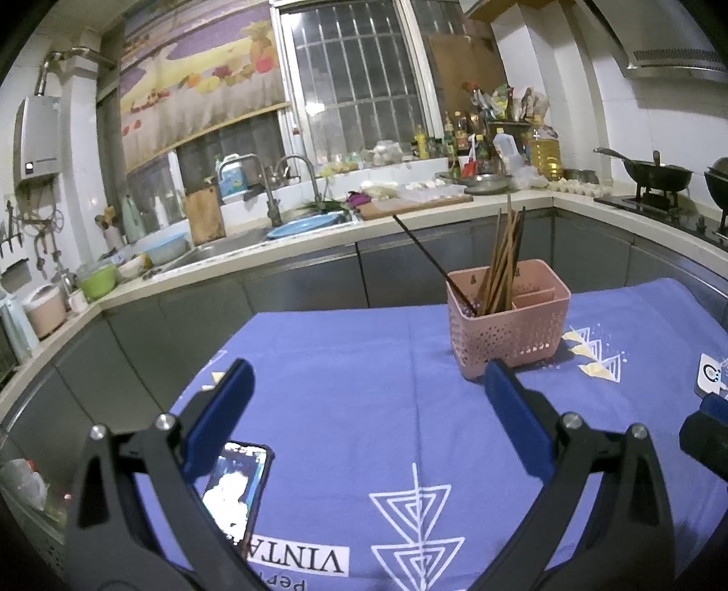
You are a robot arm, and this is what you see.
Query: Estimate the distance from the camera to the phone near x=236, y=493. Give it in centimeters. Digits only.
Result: 23.0
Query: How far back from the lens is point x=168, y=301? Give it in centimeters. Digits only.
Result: 81.0
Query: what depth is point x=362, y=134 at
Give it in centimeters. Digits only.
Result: 137.1
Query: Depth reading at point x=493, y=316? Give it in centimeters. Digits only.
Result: 30.1
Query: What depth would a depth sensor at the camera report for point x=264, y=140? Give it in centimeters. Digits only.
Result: 121.1
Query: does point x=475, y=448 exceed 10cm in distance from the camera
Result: Yes
